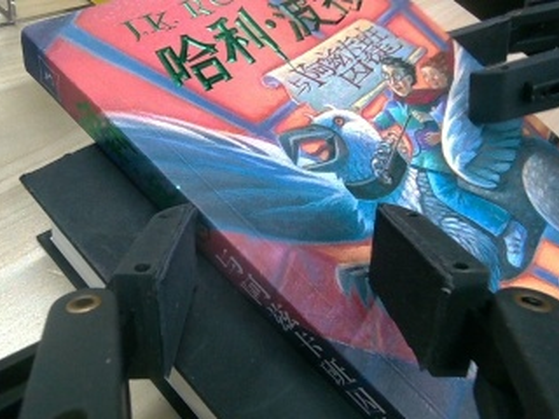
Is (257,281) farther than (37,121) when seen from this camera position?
No

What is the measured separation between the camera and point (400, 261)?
0.083m

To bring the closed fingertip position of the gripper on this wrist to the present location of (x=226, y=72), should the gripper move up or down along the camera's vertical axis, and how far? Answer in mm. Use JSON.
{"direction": "up", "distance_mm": 52}

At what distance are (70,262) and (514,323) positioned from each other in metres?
0.128

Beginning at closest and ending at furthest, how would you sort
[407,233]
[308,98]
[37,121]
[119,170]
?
[407,233] → [119,170] → [308,98] → [37,121]

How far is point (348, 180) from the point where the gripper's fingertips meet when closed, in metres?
0.026

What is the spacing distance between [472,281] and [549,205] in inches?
4.50

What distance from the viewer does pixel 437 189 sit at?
14.2cm

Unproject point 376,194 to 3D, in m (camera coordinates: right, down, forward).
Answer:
(0.029, -0.005, 0.118)

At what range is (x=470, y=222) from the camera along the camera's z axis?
0.426ft

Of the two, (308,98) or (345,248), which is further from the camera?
(308,98)

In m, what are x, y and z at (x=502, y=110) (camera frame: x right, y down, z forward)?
(0.092, -0.041, 0.165)

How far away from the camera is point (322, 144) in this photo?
0.121 meters

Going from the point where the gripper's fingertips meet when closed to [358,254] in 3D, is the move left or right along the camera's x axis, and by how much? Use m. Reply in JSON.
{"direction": "right", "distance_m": 0.021}

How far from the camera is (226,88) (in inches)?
4.61

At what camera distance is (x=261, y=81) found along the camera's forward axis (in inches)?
4.97

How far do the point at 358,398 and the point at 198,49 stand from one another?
11.1 cm

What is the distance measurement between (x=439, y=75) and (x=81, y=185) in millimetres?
158

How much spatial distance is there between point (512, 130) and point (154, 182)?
0.161 meters

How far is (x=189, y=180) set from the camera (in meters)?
0.094

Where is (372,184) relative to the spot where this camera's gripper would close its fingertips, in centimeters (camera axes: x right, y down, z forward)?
(2.9, -1.5, 0.7)

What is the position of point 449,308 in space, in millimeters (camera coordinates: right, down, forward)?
(29, 17, 68)

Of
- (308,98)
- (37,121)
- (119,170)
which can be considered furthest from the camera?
(37,121)

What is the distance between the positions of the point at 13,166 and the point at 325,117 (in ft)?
0.402

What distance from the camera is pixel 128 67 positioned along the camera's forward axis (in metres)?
0.105

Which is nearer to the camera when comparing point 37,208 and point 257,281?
point 257,281

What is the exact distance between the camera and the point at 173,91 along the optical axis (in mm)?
107
